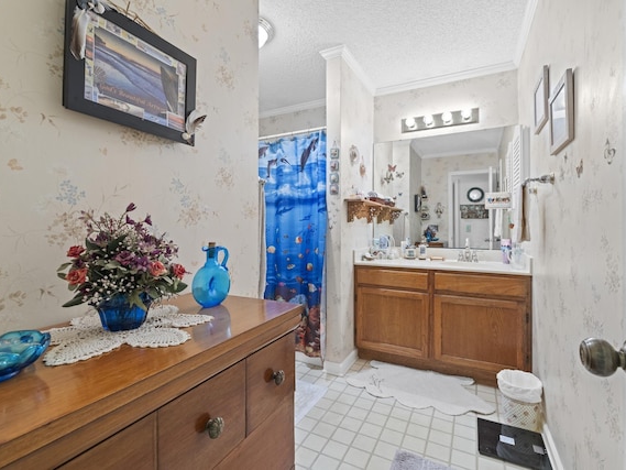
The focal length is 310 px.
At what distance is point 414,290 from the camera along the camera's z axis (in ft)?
8.25

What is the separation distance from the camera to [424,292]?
2483 millimetres

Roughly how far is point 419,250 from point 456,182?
2.41 feet

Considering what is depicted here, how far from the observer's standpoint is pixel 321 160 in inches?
101

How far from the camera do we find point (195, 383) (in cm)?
60

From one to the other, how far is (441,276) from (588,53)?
5.37 ft

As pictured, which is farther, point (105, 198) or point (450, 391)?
point (450, 391)

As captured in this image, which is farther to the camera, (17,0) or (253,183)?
(253,183)

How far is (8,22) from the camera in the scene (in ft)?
2.27

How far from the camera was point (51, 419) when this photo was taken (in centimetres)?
39

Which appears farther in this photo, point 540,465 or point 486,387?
point 486,387

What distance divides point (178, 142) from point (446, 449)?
6.45 feet

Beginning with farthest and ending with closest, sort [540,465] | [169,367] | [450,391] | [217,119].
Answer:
[450,391], [540,465], [217,119], [169,367]

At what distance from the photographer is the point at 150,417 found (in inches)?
20.6

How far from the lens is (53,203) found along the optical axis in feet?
2.50

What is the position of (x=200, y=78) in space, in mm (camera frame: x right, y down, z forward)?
(-424, -590, 1166)

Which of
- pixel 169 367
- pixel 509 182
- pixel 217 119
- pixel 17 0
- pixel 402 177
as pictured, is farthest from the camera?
pixel 402 177

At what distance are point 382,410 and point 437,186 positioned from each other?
6.80 ft

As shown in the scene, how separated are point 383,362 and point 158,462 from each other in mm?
2423

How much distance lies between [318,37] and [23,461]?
2.62 metres

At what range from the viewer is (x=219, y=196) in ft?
4.11

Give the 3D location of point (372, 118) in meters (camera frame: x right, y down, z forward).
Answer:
(0.61, -1.20, 3.21)

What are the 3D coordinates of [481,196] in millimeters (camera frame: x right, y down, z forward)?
(1564, -357, 2896)
